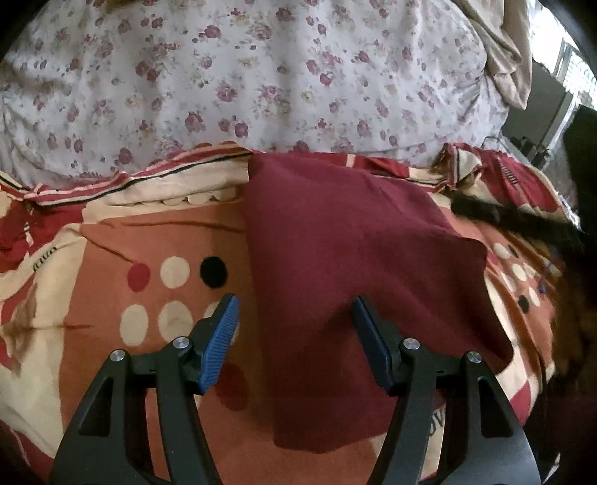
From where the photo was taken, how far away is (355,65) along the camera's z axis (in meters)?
0.293

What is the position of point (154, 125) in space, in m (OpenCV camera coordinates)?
(-0.191, -0.161, 0.238)

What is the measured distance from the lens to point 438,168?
15.96 inches

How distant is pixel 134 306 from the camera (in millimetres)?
157

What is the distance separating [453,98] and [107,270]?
2.381ft

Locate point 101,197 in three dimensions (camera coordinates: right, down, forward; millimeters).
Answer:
(-273, -66, 232)

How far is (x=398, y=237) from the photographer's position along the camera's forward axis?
0.158 metres

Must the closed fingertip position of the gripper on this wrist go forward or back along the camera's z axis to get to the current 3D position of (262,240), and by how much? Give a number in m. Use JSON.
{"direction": "forward", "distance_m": 0.033}

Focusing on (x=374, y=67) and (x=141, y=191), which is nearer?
(x=141, y=191)

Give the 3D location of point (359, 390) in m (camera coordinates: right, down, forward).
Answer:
(0.032, 0.074, 0.097)

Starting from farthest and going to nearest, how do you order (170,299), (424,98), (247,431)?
(424,98)
(170,299)
(247,431)

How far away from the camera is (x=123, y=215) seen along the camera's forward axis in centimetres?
23.0

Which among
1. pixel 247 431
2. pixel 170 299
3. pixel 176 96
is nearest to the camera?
pixel 247 431

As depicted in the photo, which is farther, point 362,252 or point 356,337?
point 362,252

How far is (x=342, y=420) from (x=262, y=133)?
0.326 meters

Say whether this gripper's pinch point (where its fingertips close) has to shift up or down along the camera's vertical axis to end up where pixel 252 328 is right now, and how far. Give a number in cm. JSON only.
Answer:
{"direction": "down", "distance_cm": 2.8}

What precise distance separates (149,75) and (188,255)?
266 mm

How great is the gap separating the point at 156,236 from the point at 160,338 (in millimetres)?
117

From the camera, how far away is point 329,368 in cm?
10.6

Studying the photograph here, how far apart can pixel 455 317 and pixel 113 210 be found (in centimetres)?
36.9

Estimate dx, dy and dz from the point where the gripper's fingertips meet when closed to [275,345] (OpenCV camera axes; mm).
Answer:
(-11, 20, -13)

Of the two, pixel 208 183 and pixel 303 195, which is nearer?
pixel 303 195

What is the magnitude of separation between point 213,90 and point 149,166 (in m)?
0.137

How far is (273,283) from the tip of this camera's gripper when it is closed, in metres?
0.020

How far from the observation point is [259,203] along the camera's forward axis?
18.6 centimetres

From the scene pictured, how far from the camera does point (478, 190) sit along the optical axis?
0.360 m

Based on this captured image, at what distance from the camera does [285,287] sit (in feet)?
0.445
